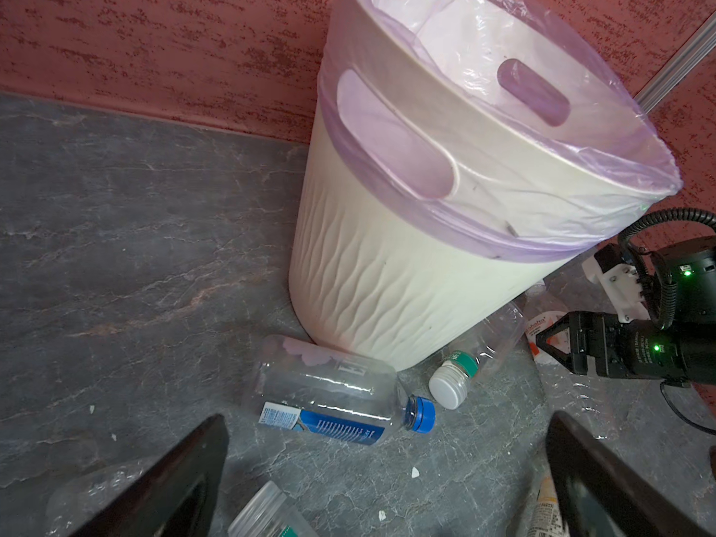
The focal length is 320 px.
Q: Horizontally, is the gripper to the left or right of the blue-capped bottle in the frame?
A: Right.
Q: is the blue cap at (423,423) left of my fingertips?
A: No.
